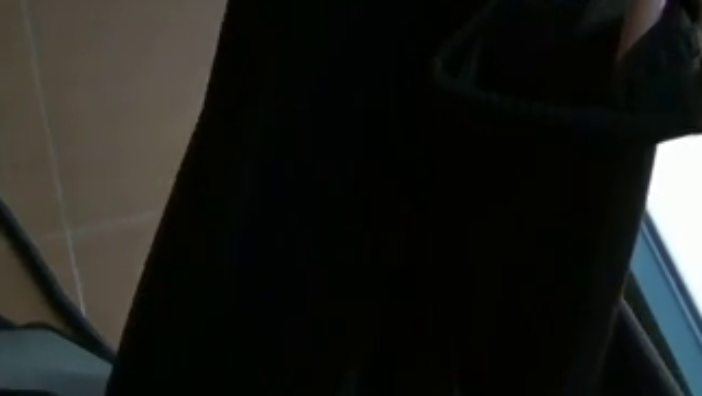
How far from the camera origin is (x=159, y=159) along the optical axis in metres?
1.297

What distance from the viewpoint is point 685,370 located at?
1.221m

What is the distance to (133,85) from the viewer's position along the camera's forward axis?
1.360 m

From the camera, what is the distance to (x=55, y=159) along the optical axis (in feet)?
4.169

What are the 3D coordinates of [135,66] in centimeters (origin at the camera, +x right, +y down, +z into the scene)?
(-39.3, -24.3, 138.2)

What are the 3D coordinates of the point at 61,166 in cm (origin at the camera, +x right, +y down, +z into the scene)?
(-48.6, -5.1, 126.5)

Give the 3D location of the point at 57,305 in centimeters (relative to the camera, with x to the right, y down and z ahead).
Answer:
(-45.3, 17.1, 114.7)

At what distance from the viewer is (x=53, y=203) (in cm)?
123.2

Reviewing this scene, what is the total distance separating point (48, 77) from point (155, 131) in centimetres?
21.6

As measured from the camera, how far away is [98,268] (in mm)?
1190

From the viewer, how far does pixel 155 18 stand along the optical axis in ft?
4.727

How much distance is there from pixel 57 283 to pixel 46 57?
1.469 ft

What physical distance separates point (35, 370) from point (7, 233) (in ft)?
1.309

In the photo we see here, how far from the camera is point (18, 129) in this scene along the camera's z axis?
128.8cm

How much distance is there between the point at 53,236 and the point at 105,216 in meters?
0.085

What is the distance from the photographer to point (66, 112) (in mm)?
1317
